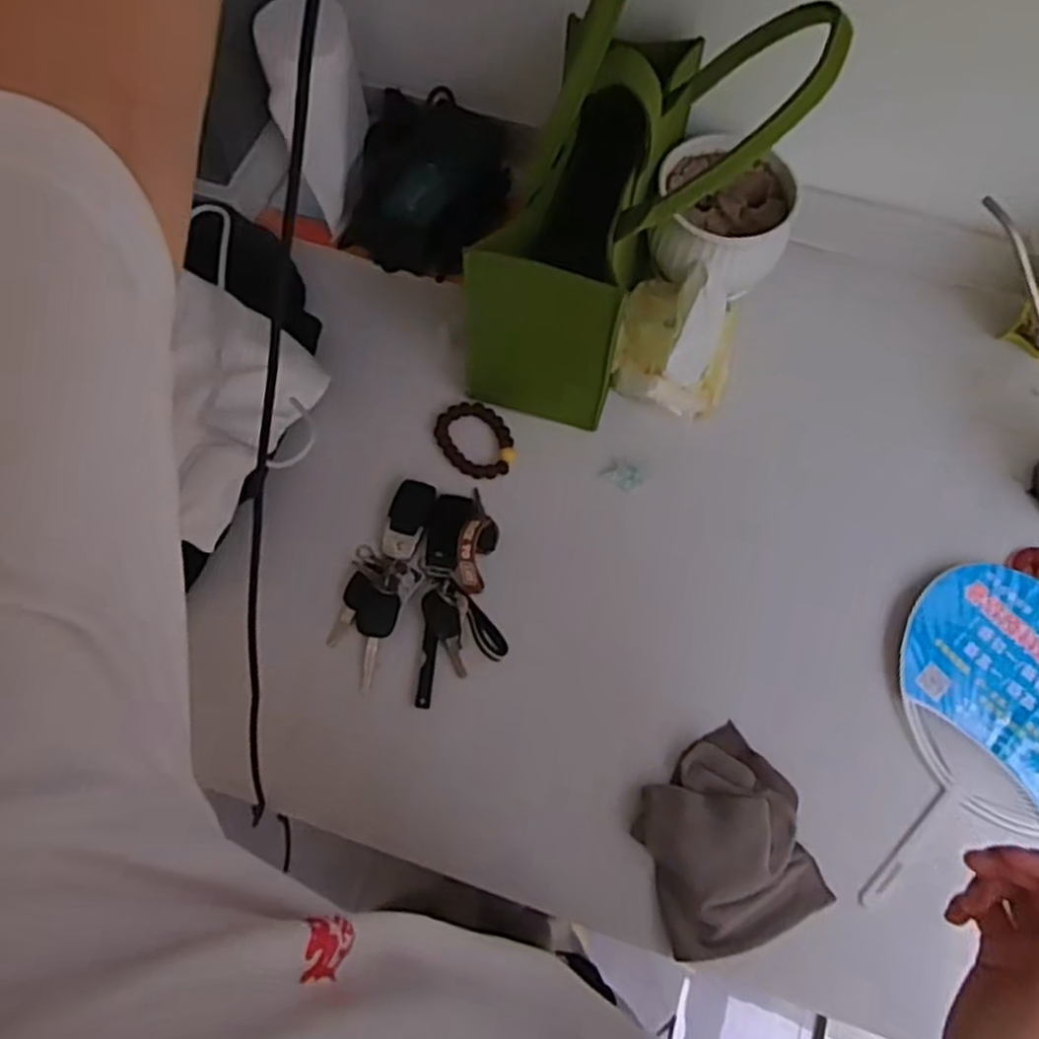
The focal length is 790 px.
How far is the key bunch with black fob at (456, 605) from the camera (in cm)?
66.0
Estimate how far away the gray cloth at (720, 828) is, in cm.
59.5
